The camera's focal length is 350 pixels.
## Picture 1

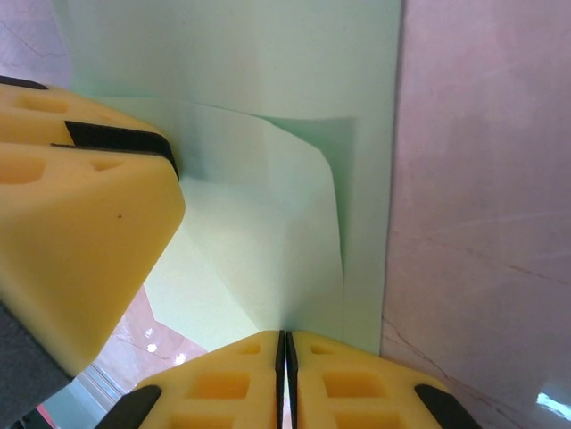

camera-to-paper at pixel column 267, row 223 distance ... 8.0 cm.
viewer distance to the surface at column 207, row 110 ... 7.6 cm.
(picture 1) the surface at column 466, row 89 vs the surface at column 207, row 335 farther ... The surface at column 207, row 335.
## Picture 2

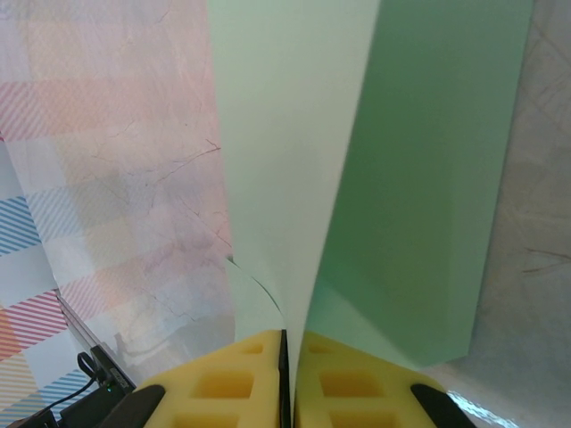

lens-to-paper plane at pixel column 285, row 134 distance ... 10.5 cm.
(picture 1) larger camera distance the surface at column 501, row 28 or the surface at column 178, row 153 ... The surface at column 178, row 153.
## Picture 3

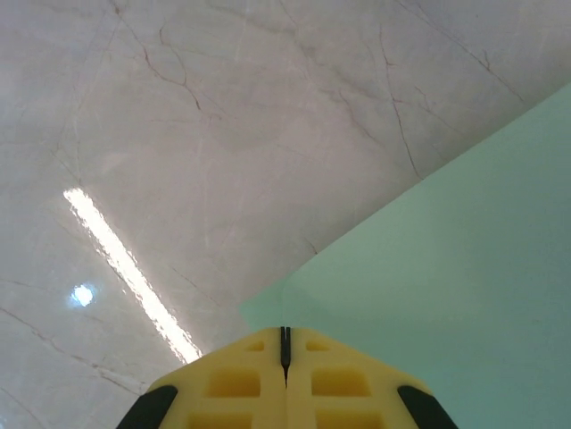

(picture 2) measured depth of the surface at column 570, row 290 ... 6.6 cm.
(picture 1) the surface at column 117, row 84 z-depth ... 9.2 cm.
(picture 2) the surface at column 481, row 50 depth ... 6.3 cm.
